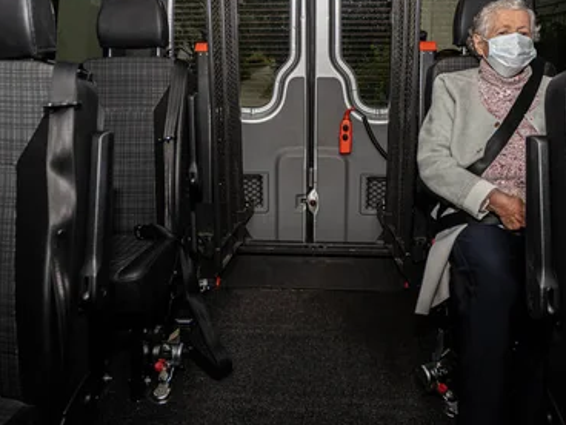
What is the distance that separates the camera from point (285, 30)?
418 centimetres

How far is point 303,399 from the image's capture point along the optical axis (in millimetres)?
2494

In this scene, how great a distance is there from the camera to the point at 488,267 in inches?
70.8

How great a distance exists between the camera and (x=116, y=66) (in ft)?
9.79

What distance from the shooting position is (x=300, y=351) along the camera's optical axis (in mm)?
2939

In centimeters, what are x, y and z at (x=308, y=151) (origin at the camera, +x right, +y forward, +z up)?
(20, 432, 48)

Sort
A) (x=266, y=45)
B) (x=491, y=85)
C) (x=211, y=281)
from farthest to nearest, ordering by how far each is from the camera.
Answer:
(x=266, y=45) → (x=211, y=281) → (x=491, y=85)

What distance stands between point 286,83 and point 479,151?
7.93ft

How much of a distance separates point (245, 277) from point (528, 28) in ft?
8.33

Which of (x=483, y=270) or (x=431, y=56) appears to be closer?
(x=483, y=270)

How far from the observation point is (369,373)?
8.95 feet

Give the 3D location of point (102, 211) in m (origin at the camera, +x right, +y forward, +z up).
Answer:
(-0.52, 1.57, 0.00)

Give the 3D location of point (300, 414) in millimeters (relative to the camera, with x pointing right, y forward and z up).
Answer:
(74, 2380, -860)

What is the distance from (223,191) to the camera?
11.2ft

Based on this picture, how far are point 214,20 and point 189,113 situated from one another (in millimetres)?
600

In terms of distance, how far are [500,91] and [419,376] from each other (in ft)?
4.37

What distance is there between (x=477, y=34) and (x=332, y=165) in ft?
7.17

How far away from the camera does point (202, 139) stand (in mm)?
3056

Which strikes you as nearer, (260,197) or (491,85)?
(491,85)

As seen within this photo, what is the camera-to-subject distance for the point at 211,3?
2993 millimetres

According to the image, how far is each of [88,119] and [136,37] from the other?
4.98 feet

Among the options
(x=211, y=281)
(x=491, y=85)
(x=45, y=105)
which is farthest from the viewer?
(x=211, y=281)
